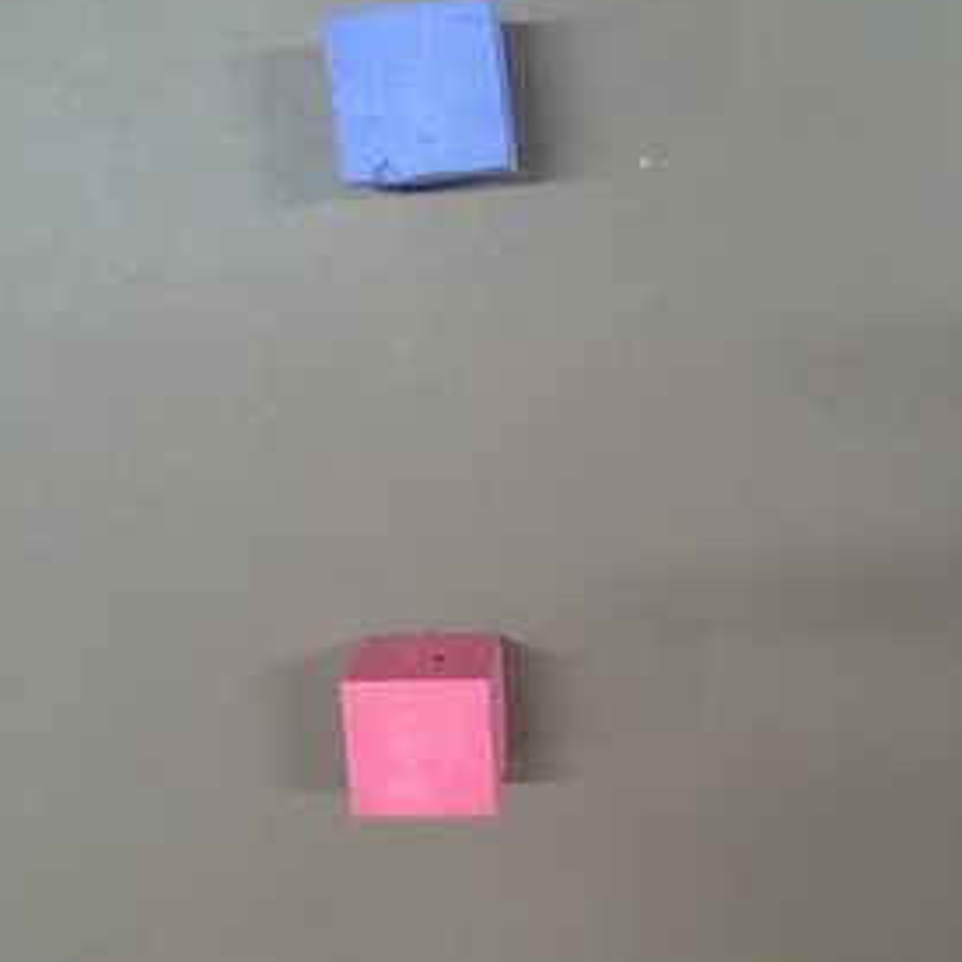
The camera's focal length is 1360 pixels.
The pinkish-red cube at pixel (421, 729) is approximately 6.5 centimeters in width.
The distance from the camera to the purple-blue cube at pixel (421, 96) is 48.1 centimeters.
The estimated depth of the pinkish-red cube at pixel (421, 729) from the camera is 54.6 centimeters.
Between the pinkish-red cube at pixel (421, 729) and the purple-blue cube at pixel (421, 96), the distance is 24.1 centimeters.
